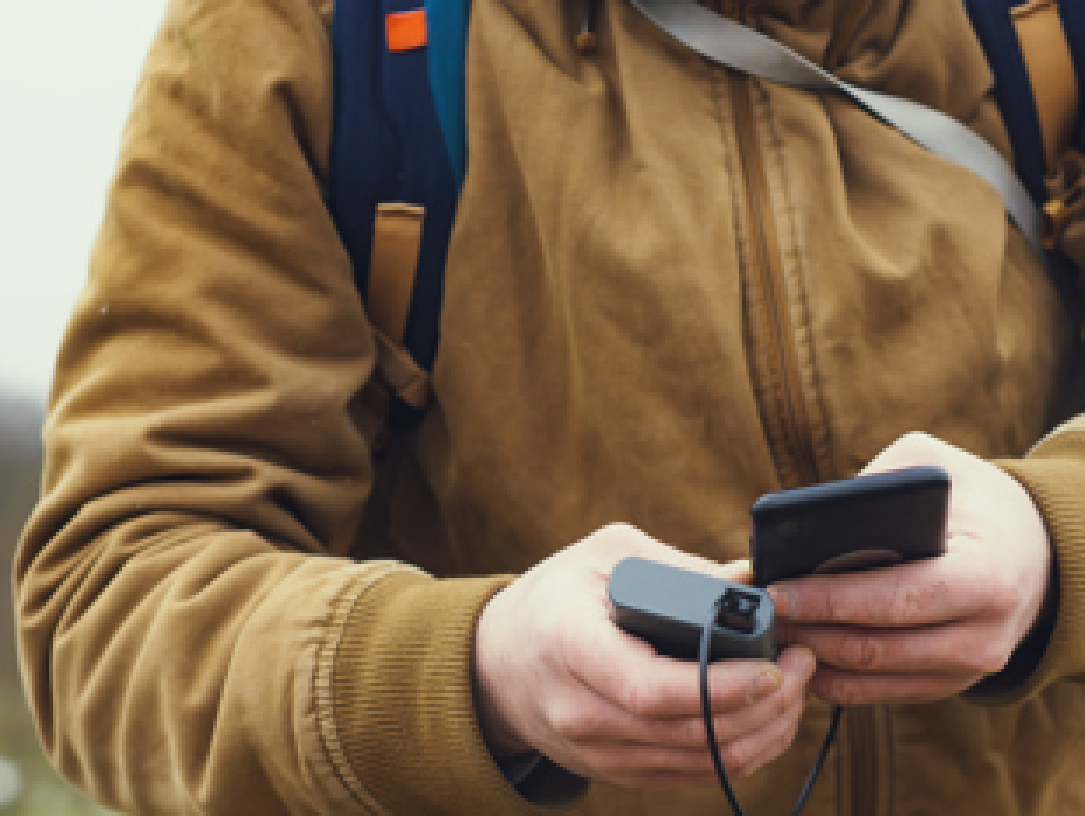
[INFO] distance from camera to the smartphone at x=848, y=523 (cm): 111.5
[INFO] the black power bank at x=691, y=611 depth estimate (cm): 110.5
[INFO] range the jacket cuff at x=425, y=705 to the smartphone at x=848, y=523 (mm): 208
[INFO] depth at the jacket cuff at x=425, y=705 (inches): 46.9
